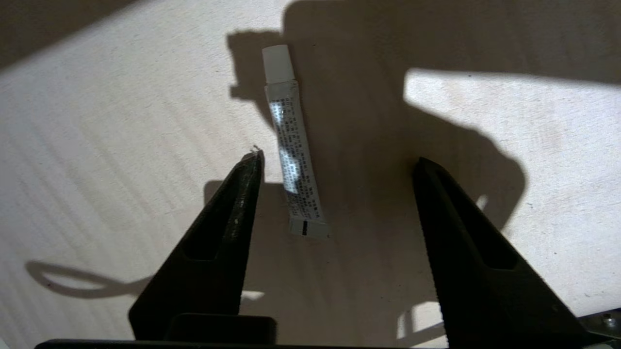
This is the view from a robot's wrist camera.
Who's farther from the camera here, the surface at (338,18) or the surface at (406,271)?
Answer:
Looks like the surface at (406,271).
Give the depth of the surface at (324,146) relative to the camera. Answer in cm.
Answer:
12.4cm, roughly.
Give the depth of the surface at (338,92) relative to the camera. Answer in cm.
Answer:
Maybe 11.8cm.
